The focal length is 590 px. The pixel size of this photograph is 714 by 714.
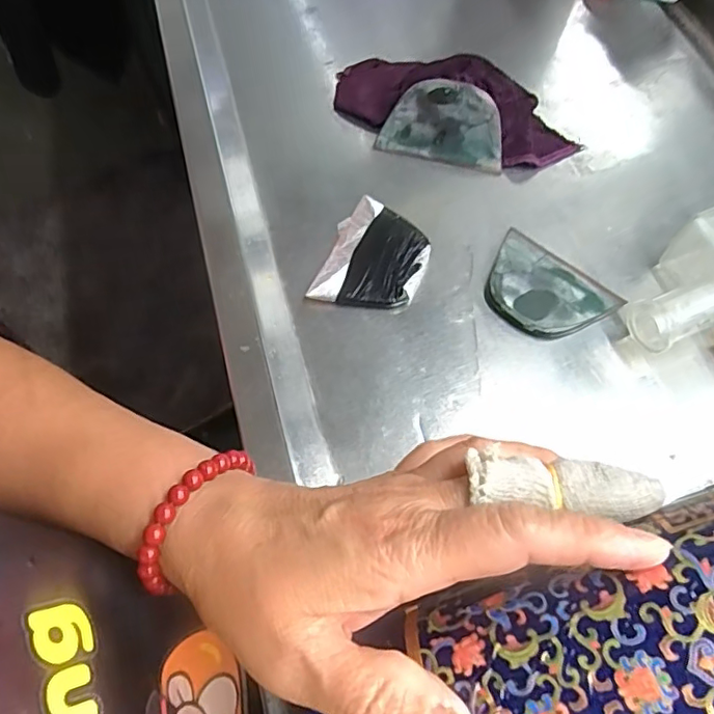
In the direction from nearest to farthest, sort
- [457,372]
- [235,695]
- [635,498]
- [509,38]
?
[635,498] → [235,695] → [457,372] → [509,38]

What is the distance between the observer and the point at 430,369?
0.345 metres

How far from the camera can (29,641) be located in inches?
6.88

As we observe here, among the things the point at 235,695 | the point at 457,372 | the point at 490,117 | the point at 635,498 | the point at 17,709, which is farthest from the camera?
the point at 490,117

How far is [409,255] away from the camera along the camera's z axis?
1.218 ft

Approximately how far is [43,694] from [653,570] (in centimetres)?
18.2

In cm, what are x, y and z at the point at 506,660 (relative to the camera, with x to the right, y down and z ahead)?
(4.5, 9.1, 17.5)

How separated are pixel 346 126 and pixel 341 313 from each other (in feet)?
0.554

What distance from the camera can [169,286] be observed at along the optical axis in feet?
3.754

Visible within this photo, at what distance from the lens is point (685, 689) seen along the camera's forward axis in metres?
0.158

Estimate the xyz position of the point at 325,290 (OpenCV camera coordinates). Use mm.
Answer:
(-20, -41, 362)

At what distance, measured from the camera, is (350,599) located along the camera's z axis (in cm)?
17.8

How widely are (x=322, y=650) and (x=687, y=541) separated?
4.56 inches

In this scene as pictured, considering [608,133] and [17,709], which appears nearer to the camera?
[17,709]

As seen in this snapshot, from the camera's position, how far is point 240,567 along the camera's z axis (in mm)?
190

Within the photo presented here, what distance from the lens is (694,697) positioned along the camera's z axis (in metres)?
0.157

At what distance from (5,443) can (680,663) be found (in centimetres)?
25.5

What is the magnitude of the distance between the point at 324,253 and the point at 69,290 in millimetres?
947

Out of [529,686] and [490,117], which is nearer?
[529,686]

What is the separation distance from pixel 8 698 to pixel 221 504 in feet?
0.260

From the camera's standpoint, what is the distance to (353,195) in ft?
1.329

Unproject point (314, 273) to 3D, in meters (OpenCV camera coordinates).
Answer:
(-0.027, -0.053, 0.372)

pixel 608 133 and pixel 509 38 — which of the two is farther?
pixel 509 38
